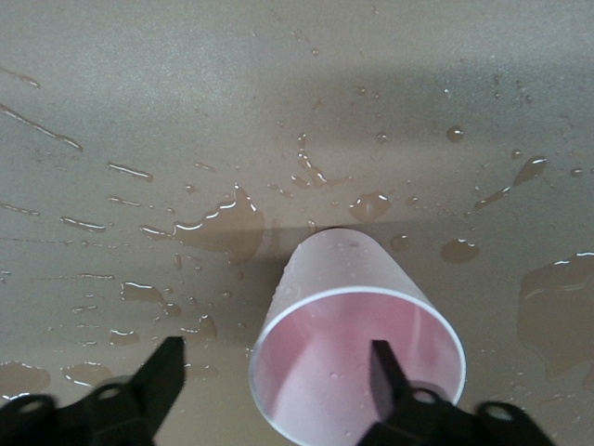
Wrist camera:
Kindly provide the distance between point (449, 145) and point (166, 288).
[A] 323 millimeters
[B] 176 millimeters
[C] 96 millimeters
B
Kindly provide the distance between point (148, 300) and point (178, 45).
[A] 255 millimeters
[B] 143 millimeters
B
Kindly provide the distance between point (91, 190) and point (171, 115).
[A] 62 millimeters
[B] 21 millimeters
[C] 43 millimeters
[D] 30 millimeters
A
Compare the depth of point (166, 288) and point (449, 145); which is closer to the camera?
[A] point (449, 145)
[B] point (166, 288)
A
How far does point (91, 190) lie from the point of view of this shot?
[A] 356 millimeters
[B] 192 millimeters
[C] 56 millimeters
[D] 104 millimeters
B
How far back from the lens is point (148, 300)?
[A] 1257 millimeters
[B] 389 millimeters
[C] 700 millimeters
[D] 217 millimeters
D
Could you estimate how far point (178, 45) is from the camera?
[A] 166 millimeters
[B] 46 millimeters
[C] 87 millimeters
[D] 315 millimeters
A
